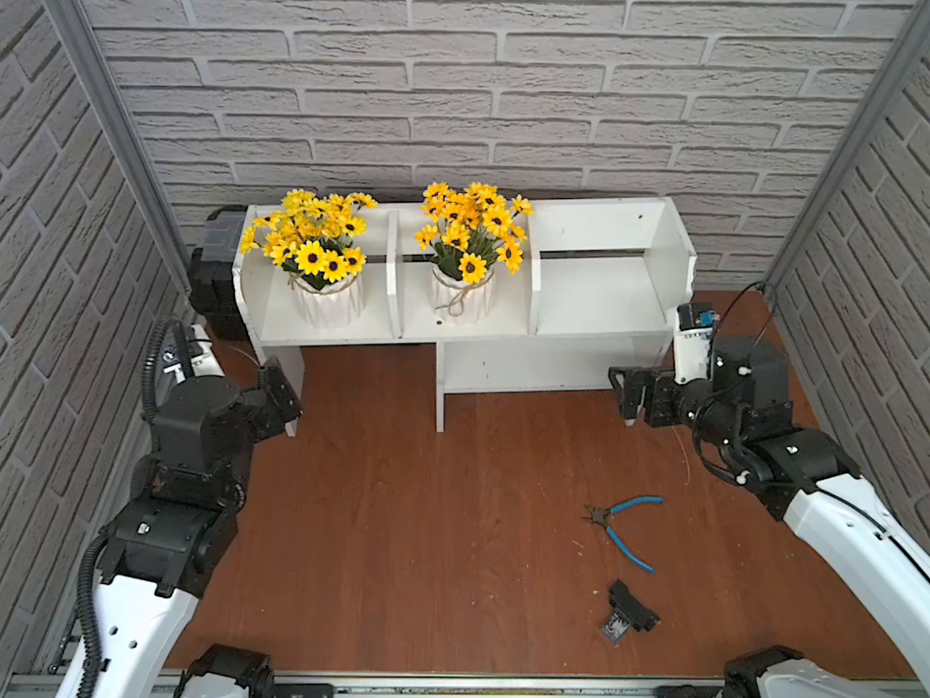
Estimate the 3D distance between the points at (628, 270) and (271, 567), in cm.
67.9
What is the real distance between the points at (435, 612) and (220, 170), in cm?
82.4
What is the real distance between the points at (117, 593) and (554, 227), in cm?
67.1
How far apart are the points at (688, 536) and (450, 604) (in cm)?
37.1
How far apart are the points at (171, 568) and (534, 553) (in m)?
0.566
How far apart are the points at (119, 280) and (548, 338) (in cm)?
72.2
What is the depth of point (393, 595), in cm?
86.1
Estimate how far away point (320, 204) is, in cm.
74.4
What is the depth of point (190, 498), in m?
0.513
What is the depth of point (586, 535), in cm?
91.5
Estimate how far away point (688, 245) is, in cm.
78.5
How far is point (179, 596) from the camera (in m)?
0.462
